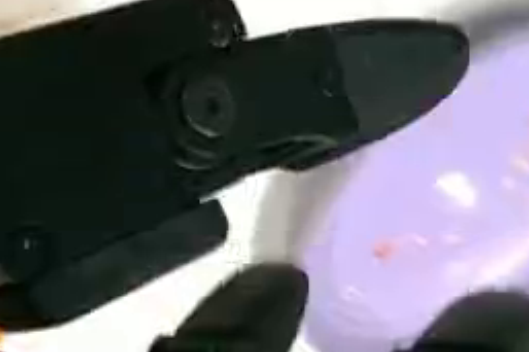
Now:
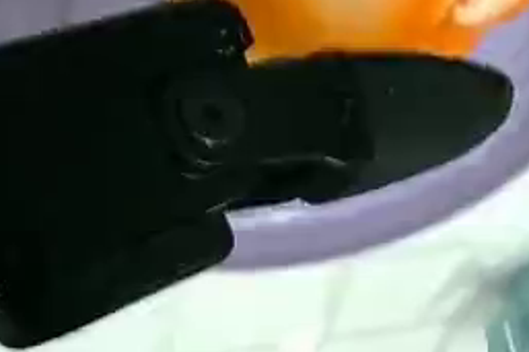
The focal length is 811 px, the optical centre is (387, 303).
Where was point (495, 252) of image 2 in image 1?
out of view
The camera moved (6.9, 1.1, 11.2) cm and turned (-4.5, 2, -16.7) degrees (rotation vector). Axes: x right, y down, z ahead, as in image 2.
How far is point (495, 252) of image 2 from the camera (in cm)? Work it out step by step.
Same point in image 1: out of view, so can't triangulate
Depth ≈ 44.1 cm
